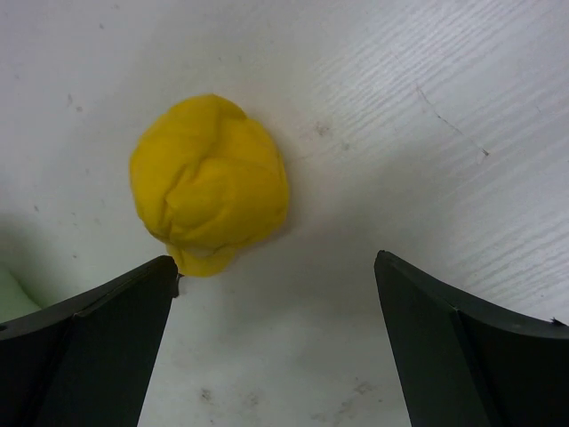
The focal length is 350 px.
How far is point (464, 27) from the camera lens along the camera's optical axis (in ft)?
0.441

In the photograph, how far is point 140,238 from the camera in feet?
0.661

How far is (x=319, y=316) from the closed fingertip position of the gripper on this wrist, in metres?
0.048

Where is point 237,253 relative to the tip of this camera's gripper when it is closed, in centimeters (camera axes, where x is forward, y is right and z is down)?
(3.5, -2.0, 0.0)

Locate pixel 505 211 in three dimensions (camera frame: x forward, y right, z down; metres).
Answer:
(0.143, 0.091, -0.002)

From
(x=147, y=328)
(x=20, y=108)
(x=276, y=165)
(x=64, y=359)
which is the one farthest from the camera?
(x=20, y=108)

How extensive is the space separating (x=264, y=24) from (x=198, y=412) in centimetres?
22.1

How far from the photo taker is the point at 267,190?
131 mm

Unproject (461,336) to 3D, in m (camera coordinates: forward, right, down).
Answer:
(0.075, 0.038, 0.026)

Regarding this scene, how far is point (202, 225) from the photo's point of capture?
4.84 inches

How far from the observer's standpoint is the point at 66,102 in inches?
7.80

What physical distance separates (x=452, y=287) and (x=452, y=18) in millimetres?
105

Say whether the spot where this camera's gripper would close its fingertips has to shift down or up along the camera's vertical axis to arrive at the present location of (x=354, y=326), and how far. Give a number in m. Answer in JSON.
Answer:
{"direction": "down", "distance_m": 0.035}

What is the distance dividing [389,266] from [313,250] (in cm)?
5.0

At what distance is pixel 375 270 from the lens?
0.496 feet

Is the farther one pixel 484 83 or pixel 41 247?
pixel 41 247

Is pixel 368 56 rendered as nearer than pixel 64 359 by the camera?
No

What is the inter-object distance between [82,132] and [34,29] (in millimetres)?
62

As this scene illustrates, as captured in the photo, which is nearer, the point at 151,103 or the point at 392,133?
the point at 392,133

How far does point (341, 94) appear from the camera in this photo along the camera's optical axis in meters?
0.153

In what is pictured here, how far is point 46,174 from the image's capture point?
0.214 m

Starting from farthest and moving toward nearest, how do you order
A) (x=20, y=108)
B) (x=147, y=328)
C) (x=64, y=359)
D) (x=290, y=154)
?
(x=20, y=108)
(x=290, y=154)
(x=147, y=328)
(x=64, y=359)

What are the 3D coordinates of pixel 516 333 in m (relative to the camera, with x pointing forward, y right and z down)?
(0.061, 0.041, 0.021)

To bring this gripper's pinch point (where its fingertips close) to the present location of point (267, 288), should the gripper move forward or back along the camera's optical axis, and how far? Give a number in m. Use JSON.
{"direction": "forward", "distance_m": 0.034}

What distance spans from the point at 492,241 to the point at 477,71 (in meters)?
0.069

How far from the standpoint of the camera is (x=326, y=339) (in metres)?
0.179

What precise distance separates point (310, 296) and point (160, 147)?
10.3cm
